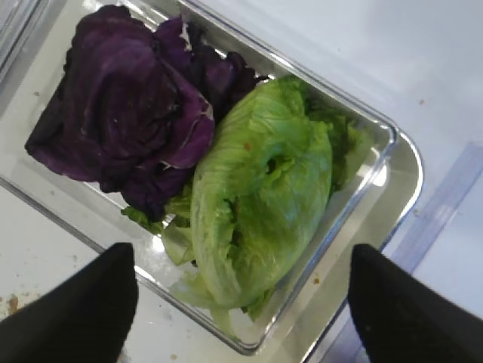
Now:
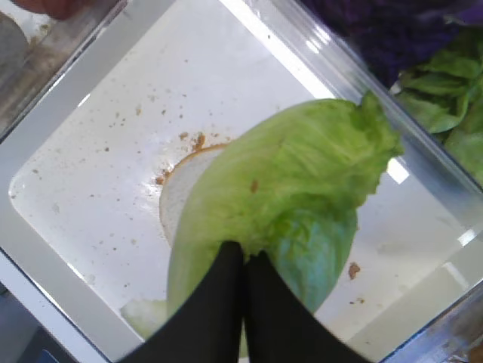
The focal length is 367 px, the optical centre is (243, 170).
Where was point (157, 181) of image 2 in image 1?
out of view
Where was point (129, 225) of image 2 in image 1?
out of view
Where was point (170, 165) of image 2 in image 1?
out of view
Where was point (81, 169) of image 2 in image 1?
out of view
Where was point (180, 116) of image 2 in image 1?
out of view
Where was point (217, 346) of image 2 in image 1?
on the gripper
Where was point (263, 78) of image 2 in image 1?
[56, 232]
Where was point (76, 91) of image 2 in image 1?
out of view
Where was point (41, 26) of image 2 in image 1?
out of view
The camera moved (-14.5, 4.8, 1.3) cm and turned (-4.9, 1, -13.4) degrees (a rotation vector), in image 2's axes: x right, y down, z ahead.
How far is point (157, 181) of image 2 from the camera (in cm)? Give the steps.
In image 1: out of view, so can't triangulate
Estimated depth: about 24.5 cm
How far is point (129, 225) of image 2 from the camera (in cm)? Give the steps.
In image 1: out of view, so can't triangulate
Estimated depth: about 25.1 cm
